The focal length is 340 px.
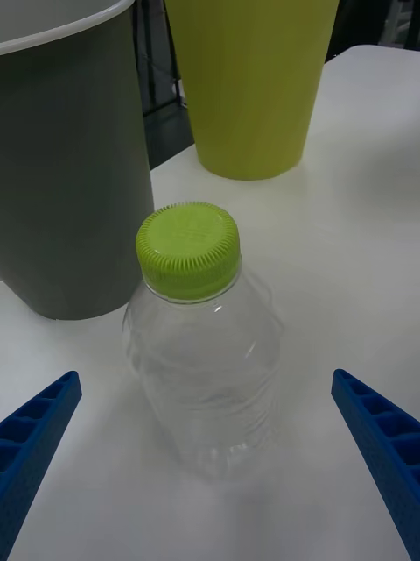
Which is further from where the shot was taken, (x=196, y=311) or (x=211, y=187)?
(x=211, y=187)

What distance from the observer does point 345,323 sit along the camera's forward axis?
1.034 feet

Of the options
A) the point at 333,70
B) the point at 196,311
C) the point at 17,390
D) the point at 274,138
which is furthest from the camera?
the point at 333,70

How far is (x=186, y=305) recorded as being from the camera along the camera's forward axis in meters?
0.10

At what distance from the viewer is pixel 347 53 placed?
0.77 meters

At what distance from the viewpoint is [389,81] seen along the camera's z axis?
65.3 centimetres

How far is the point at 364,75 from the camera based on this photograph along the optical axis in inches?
26.79

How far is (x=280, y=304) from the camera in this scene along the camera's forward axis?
33.4 cm

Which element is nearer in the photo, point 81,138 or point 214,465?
point 81,138

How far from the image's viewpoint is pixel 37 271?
27.8 centimetres

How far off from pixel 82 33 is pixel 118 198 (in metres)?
0.11

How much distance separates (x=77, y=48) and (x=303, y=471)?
0.30m

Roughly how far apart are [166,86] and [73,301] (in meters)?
2.60

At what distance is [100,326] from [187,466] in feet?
0.50

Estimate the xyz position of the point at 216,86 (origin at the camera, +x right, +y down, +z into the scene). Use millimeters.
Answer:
(9, -219, 382)

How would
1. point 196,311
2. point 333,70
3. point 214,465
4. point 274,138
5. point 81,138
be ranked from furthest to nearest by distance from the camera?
1. point 333,70
2. point 274,138
3. point 214,465
4. point 81,138
5. point 196,311

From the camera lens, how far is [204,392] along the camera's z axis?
12.8 centimetres

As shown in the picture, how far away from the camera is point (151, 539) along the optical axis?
0.22 metres

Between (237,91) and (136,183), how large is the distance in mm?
190

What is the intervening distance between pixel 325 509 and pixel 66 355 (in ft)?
0.79

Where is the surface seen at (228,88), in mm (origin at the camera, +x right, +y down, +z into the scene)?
(22, -214, 379)

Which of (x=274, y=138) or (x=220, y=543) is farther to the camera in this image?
(x=274, y=138)

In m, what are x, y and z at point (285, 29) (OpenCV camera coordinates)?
(0.075, -0.245, 0.330)
